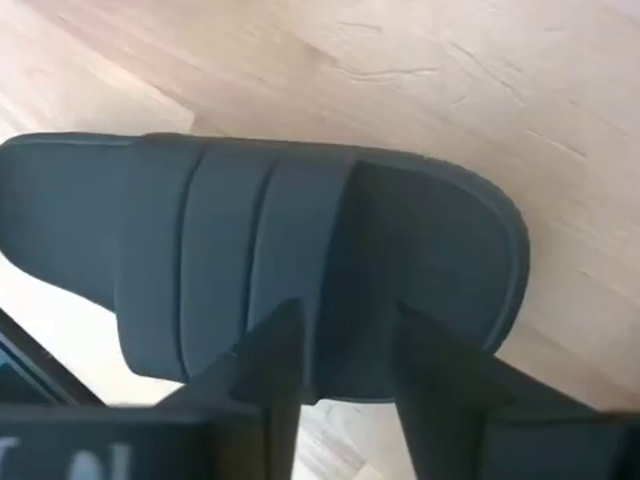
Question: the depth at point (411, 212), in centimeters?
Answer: ~12.2 centimeters

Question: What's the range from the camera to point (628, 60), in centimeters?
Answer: ~11.8 centimeters

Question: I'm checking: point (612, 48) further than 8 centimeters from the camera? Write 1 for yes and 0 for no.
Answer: 1

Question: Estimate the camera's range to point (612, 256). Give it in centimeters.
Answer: ~13.1 centimeters

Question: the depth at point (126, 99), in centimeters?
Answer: ~19.6 centimeters

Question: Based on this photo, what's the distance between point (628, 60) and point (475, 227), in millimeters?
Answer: ~61 millimeters

